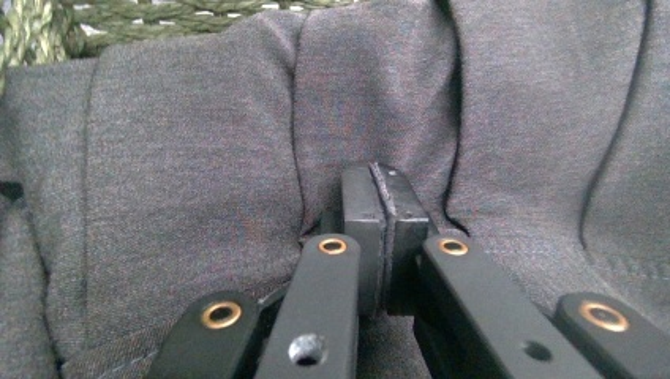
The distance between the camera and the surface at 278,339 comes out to 5.1 centimeters.
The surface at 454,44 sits 13.5 centimeters from the camera.
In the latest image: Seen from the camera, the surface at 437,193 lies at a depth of 13.8 centimeters.
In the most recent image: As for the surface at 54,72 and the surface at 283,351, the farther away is the surface at 54,72.
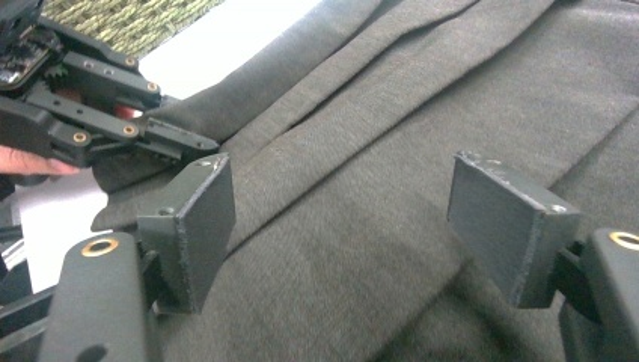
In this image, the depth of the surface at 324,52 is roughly 20.7 centimeters.
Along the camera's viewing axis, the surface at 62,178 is 24.9 centimeters out.
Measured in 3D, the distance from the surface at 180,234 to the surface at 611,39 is 19.8 centimeters.
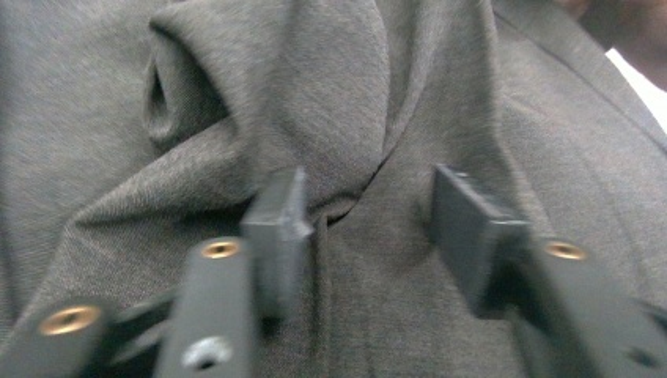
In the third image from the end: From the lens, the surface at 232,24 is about 13.9 centimeters away.
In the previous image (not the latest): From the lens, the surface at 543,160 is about 12.1 centimeters away.
